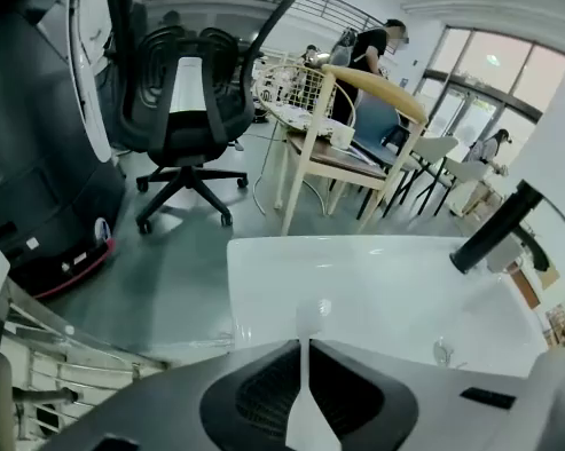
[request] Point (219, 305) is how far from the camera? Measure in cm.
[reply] 55.6 centimetres or so.
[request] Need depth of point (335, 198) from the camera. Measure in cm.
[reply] Roughly 101.0 centimetres from the viewpoint.
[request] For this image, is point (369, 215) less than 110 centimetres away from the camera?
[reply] yes
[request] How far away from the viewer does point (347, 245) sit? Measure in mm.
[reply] 176 millimetres, roughly.
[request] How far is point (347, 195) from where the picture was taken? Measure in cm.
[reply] Approximately 132.1 centimetres.
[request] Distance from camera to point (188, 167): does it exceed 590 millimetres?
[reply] yes
